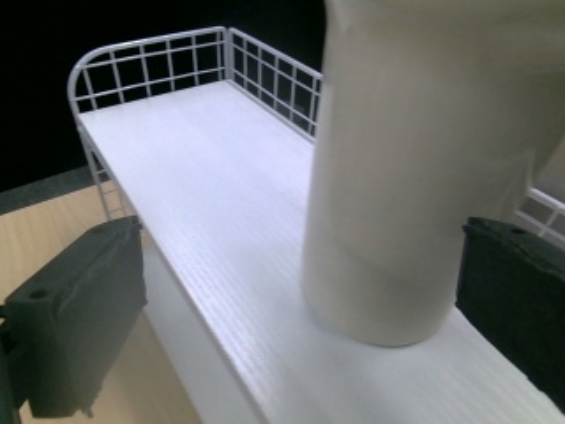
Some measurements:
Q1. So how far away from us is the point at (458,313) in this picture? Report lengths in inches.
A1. 8

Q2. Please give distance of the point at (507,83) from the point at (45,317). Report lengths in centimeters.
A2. 11

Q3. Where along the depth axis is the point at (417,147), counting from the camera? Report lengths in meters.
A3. 0.11

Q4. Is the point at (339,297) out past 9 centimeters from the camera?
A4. Yes.

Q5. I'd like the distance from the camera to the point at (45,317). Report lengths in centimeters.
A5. 6

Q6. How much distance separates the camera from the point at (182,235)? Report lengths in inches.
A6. 9

